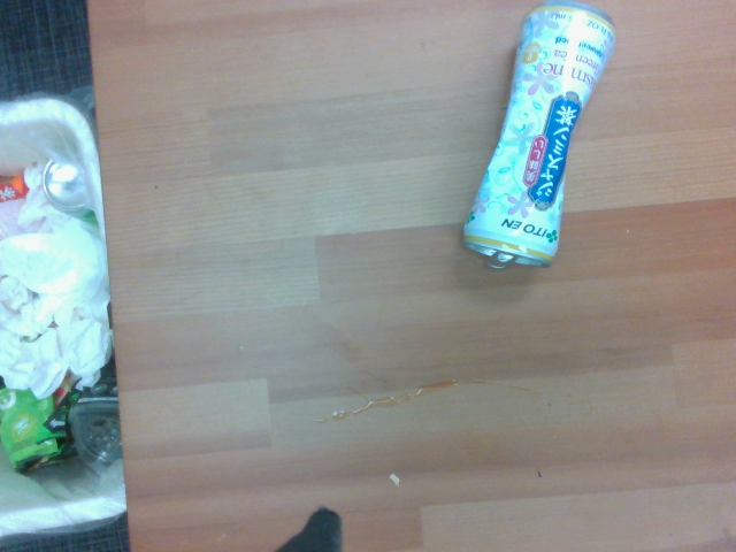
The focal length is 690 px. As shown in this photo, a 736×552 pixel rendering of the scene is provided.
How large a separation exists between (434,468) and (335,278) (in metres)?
0.13

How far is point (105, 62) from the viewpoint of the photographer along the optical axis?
1.399ft

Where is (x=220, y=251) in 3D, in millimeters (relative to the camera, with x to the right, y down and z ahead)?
(-89, -16, 421)

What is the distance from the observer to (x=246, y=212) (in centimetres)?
42.1

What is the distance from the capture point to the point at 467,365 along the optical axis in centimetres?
41.5

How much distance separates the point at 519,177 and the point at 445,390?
13.2cm

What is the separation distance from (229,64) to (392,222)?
0.452 ft

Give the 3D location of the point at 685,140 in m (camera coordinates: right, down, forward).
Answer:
(0.189, -0.081, 0.418)

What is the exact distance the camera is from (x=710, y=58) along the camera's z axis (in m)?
0.42

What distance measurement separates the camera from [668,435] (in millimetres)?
411

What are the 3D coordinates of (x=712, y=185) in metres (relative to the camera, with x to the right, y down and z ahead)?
(0.204, -0.055, 0.417)

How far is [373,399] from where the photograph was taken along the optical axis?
1.362 ft

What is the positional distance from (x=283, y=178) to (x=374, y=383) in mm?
135

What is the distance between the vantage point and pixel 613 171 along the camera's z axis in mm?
419

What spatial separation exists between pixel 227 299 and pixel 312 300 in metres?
0.05

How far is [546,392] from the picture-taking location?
41.3 centimetres

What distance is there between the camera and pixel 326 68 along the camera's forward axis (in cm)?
42.5

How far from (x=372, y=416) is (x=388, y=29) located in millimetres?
235
